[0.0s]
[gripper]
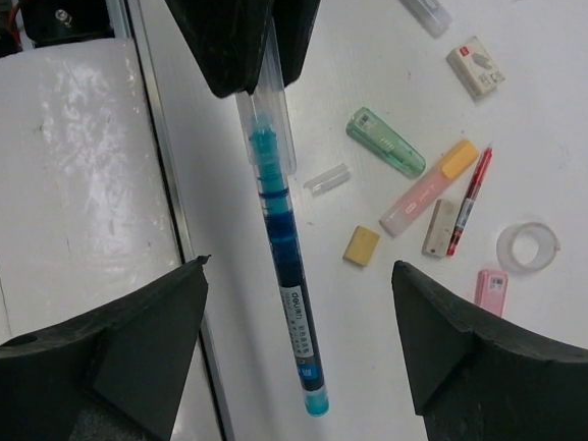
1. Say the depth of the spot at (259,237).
14.4 inches, roughly.
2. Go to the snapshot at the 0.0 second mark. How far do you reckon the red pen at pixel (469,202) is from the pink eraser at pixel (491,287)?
Around 3.3 inches, point to point.
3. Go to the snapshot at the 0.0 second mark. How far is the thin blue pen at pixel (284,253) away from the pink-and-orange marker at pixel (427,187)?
Just about 10.9 inches.
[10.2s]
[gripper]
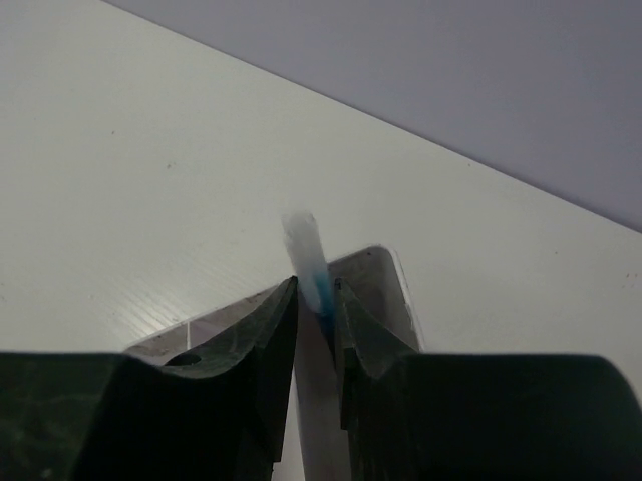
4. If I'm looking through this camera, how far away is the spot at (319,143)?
14.1 inches, roughly.
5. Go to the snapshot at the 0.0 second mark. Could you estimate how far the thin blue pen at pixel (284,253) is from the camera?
It's roughly 5.1 inches from the lens.
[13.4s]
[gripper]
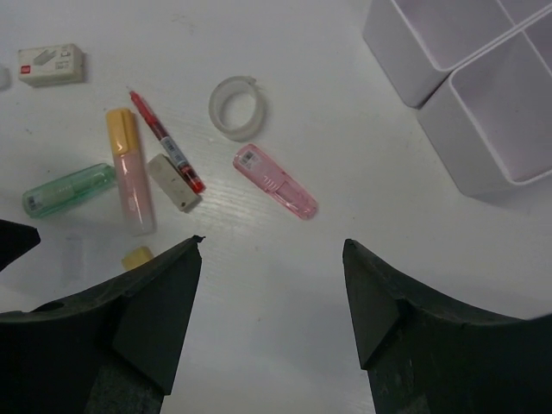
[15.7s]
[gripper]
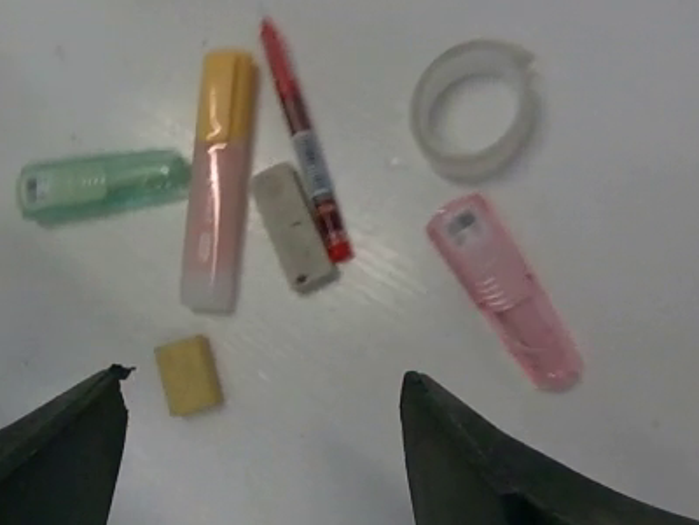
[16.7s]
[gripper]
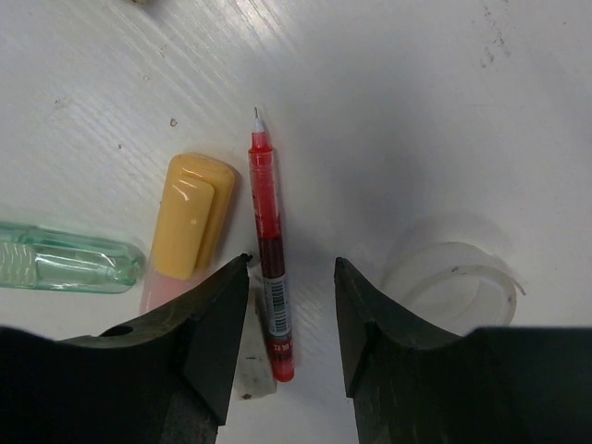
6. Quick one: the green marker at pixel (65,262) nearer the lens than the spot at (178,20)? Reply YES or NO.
NO
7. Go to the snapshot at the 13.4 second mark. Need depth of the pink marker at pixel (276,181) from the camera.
Its depth is about 11.7 inches.
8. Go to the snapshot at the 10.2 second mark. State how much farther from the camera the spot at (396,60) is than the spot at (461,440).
10.7 inches.
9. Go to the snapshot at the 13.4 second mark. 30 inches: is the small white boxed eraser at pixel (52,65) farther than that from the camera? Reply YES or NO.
NO
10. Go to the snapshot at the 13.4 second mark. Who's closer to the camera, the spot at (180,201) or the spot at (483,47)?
The spot at (483,47) is closer.
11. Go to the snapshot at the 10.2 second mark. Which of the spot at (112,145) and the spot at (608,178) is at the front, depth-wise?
The spot at (608,178), I think.
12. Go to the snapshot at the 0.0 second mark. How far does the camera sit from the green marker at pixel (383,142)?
14.5 inches from the camera.
